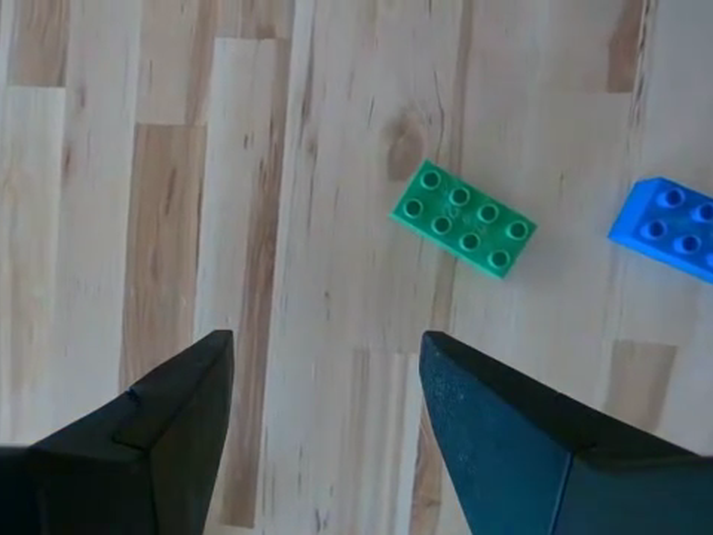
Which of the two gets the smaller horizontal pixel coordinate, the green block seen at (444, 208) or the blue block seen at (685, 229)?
the green block

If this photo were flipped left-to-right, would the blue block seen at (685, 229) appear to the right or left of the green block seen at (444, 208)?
left

